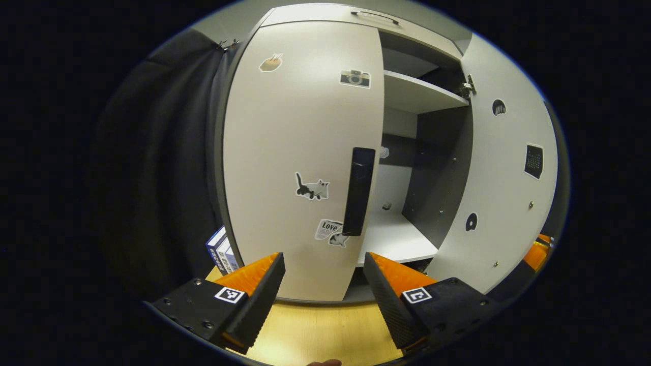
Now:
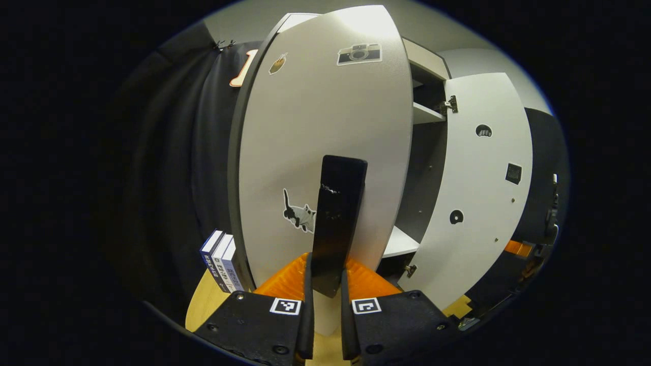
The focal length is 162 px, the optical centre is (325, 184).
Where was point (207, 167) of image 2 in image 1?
hidden
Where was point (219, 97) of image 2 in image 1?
hidden
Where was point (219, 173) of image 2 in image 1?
hidden
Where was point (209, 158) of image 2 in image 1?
hidden
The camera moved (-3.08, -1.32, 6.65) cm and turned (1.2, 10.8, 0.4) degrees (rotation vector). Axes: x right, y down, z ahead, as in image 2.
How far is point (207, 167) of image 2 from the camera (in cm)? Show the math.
Same point in image 1: hidden, so can't triangulate
Depth ~ 54.1 cm
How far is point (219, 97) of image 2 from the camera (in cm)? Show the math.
Same point in image 1: hidden, so can't triangulate
Depth ~ 47.9 cm
